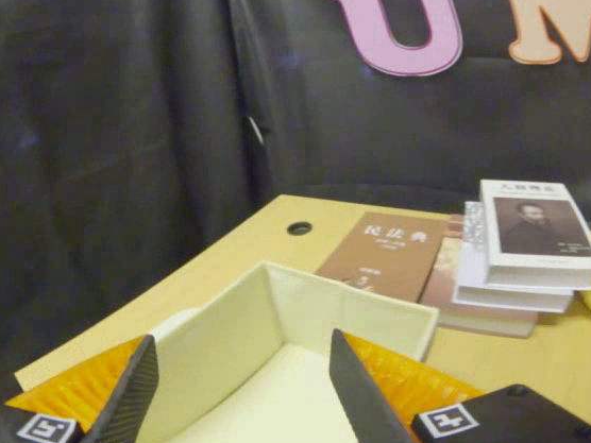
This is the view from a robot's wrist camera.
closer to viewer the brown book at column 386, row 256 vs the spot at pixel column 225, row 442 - the spot at pixel column 225, row 442
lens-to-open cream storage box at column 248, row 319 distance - 37.0 centimeters
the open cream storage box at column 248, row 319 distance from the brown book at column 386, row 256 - 27.7 centimeters
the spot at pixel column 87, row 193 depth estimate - 67.1 centimeters
